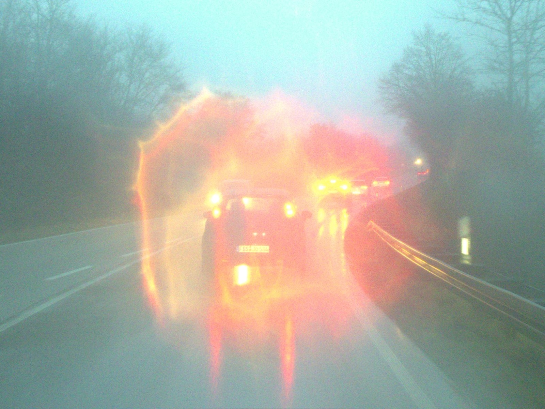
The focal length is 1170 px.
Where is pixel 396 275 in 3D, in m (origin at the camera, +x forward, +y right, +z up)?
(19.16, 2.03, -1.16)

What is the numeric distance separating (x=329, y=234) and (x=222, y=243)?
1615 millimetres

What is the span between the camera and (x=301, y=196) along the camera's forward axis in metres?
17.5

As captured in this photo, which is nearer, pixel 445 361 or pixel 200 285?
pixel 445 361

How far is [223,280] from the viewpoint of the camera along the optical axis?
1727 centimetres

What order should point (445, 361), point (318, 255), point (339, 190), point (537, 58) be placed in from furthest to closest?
point (339, 190) → point (537, 58) → point (318, 255) → point (445, 361)

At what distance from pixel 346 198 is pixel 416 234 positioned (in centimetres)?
5176

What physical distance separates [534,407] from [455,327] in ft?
15.8

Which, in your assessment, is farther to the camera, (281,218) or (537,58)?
(537,58)

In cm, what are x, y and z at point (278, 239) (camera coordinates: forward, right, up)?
(1735, 8, -52)

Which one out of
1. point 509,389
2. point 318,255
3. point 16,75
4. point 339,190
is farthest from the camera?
point 339,190

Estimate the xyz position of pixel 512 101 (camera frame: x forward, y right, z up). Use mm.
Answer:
(29218, 6005, 2546)

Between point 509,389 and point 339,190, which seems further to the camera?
point 339,190

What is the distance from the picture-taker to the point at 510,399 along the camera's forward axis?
8307 mm

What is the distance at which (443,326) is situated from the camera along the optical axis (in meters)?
12.7

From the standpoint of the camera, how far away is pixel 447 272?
13283 millimetres

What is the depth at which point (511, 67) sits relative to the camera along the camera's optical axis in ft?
98.4

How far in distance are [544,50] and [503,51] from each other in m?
1.73

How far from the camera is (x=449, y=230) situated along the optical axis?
13.3 meters

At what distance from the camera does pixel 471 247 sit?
13.2 meters

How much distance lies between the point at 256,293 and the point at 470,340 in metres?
6.03

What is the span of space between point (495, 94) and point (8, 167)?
21219 mm

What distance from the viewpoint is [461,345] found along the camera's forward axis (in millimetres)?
10894
